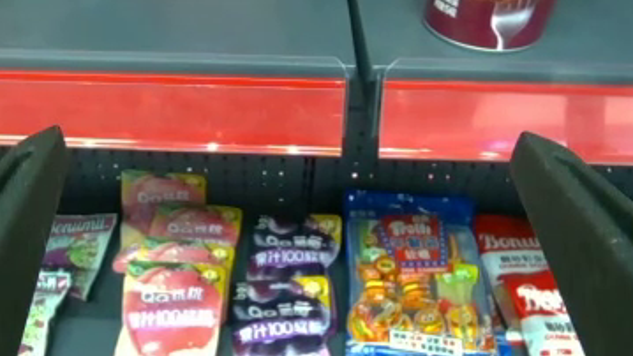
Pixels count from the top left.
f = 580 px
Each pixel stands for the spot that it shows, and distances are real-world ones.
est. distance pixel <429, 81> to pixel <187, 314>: 39 centimeters
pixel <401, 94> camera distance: 30 centimeters
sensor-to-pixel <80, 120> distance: 29 centimeters
